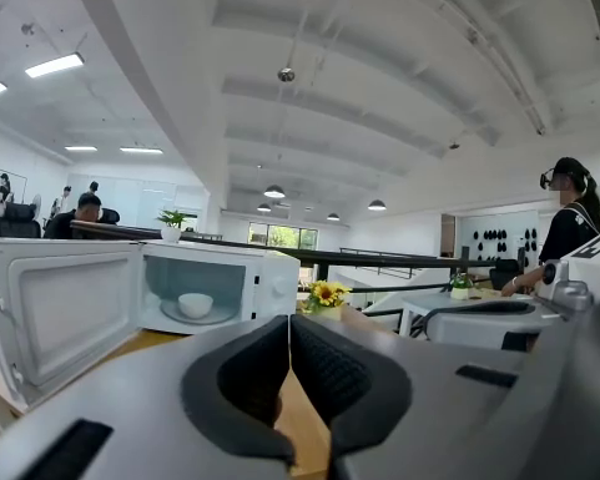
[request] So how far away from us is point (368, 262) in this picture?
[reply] Around 1.262m.
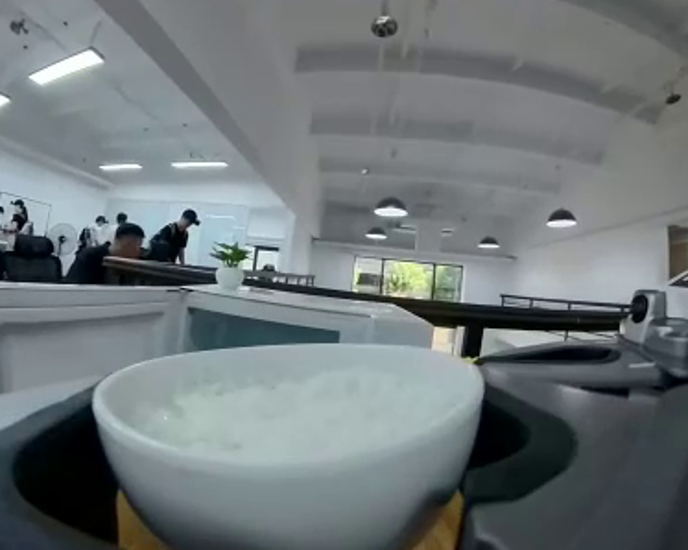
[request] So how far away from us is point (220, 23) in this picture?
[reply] Around 1.259m.
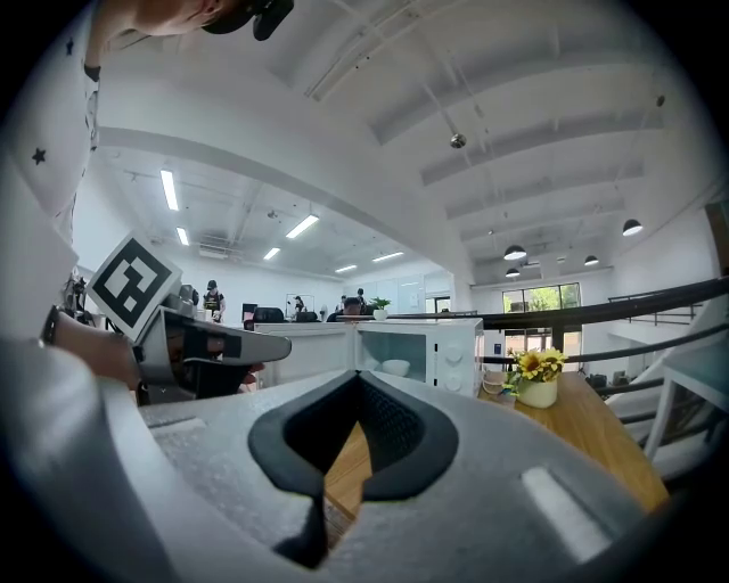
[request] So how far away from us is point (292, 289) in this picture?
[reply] Around 5.455m.
